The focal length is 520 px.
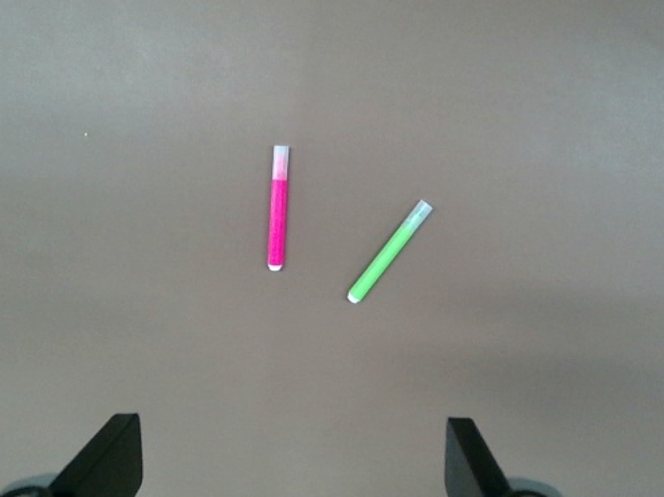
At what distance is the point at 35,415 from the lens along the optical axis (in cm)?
61.3

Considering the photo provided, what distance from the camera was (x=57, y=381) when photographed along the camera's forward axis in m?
0.604

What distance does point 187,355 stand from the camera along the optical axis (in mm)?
592

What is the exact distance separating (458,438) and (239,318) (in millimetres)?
467

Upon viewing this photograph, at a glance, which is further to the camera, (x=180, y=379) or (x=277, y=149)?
(x=180, y=379)

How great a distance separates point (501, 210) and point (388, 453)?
30.5cm

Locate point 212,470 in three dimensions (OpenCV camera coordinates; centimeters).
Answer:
(-14.2, 26.5, 61.7)

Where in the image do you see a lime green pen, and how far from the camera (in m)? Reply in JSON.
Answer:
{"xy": [386, 252], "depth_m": 0.552}

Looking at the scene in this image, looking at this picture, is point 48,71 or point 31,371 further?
point 31,371

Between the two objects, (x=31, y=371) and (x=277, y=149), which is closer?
(x=277, y=149)

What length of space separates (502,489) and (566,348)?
510 mm

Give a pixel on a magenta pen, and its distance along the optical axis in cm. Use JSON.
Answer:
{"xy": [279, 208], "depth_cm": 54.9}

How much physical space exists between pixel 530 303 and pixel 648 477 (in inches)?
10.06

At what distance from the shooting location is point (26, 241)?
0.576 meters

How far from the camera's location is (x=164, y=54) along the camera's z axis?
1.752 feet

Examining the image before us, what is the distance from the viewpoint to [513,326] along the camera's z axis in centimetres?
57.0

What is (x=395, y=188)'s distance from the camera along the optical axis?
21.59 inches

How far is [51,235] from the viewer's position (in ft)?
1.881

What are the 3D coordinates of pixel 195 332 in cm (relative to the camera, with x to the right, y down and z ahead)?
(-15.4, 9.5, 58.7)
